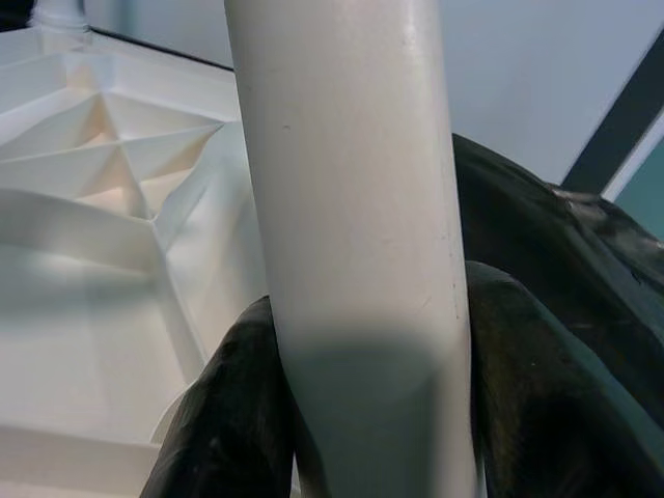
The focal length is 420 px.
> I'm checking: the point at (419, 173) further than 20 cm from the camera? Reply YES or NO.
NO
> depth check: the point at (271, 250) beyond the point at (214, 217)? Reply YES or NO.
NO
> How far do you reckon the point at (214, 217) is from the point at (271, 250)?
about 20.4 cm
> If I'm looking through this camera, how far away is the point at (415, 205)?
about 6.4 cm
